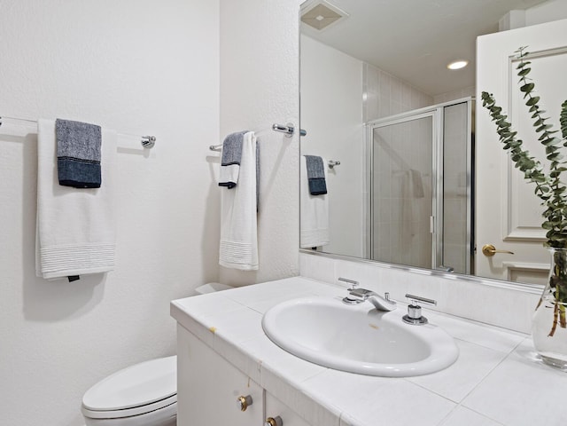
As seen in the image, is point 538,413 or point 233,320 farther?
point 233,320

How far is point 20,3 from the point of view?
126cm

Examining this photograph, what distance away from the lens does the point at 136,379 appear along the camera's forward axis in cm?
129

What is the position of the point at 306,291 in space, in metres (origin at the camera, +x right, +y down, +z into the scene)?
(0.08, 0.27, 1.10)

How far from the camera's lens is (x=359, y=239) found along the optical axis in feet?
3.70

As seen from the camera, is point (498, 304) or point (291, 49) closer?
point (498, 304)

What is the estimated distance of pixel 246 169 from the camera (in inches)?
57.6

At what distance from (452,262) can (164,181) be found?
1369 millimetres

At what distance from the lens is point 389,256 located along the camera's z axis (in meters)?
1.02

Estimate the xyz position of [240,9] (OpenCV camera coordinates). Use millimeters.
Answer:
(-226, -1071, 1671)

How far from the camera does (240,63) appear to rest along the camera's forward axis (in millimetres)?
1683

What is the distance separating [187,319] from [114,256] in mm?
730

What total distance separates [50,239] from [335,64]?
1.31 metres

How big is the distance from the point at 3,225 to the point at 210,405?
43.4 inches

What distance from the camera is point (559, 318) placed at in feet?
1.90

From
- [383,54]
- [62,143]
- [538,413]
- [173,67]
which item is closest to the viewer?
[538,413]

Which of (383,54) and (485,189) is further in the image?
(383,54)

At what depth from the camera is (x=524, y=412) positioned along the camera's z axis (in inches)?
17.7

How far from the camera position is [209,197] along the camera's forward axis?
182 cm

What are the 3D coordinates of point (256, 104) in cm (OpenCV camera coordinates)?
(-13, -54, 158)

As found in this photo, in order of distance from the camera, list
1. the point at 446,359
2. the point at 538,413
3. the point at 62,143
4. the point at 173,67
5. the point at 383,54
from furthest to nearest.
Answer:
the point at 173,67, the point at 62,143, the point at 383,54, the point at 446,359, the point at 538,413

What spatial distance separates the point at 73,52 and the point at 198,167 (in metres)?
0.74

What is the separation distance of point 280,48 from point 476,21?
0.85 metres
